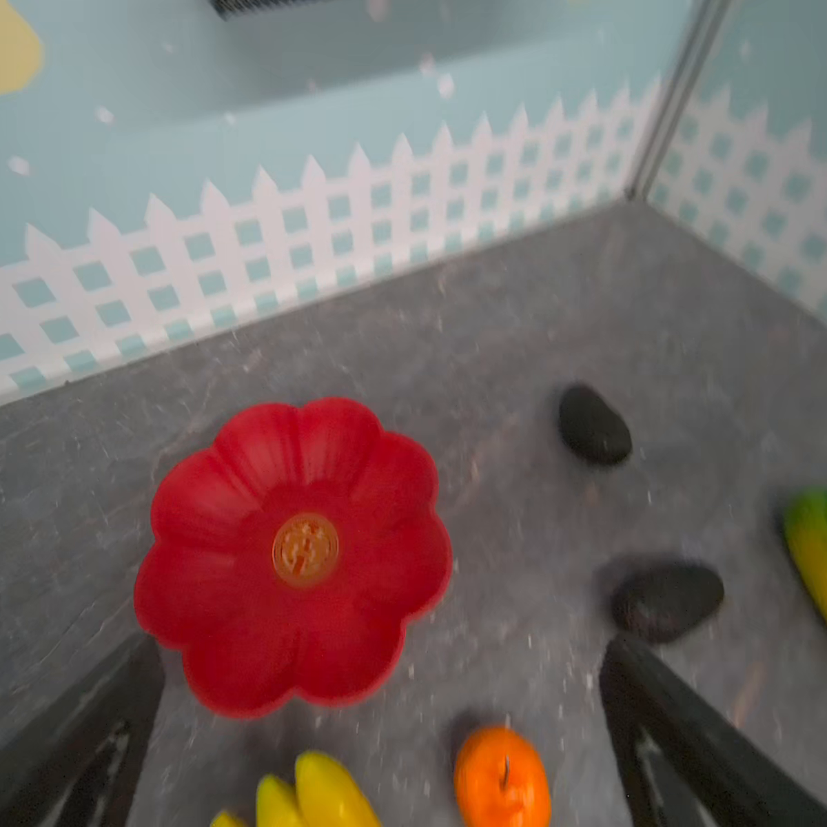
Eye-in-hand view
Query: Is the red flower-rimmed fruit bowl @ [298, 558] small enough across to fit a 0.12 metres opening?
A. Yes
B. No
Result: B
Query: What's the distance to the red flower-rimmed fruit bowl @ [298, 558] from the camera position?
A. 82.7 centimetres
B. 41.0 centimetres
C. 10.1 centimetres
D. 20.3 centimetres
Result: B
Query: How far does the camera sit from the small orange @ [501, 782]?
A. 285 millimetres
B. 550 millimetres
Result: A
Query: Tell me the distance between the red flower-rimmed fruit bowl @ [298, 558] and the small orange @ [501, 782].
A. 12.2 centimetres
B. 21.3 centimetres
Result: B
